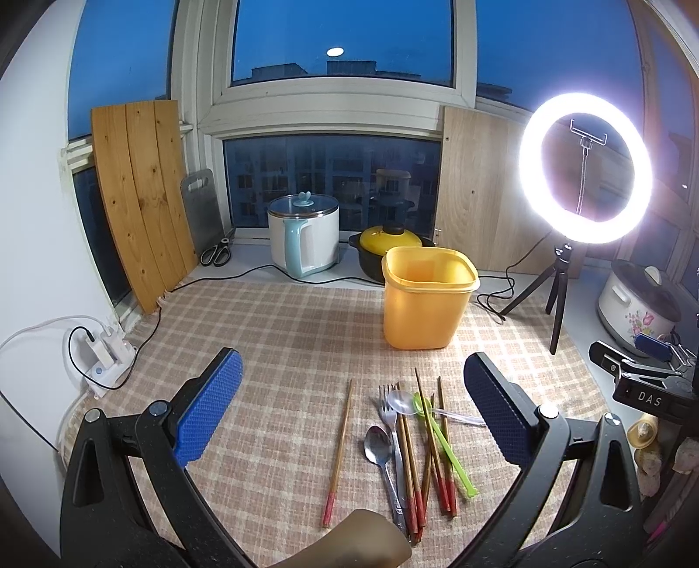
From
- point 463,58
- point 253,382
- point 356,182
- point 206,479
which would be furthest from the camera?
point 356,182

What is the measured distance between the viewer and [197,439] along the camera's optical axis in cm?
6.4

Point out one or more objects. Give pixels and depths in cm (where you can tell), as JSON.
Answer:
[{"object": "clear plastic spoon", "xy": [403, 401]}, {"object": "kettle", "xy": [303, 236], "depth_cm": 55.5}, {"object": "green plastic stick", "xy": [450, 455], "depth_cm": 26.4}, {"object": "metal spoon", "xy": [378, 445], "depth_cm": 28.3}, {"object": "power strip", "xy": [110, 374]}, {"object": "empty yellow bin", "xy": [426, 297], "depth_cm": 36.2}]

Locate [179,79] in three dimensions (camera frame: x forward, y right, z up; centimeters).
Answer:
(45.9, -45.4, 52.3)

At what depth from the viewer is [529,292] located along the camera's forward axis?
1.501ft

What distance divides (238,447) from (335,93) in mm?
713

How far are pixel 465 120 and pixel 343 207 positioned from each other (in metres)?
0.412

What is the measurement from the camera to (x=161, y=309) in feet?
1.584

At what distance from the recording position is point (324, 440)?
29.4 cm

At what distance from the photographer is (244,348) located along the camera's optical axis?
41.9 cm

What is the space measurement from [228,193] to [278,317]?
481mm

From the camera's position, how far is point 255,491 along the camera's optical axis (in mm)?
223

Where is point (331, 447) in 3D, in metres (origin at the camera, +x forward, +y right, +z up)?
(0.286, -0.024, -0.213)

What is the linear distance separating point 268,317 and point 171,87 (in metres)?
0.670

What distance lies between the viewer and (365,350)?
432mm

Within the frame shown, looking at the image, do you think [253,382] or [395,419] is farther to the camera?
[253,382]

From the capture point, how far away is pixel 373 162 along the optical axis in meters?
0.681

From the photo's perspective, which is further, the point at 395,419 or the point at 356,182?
the point at 356,182
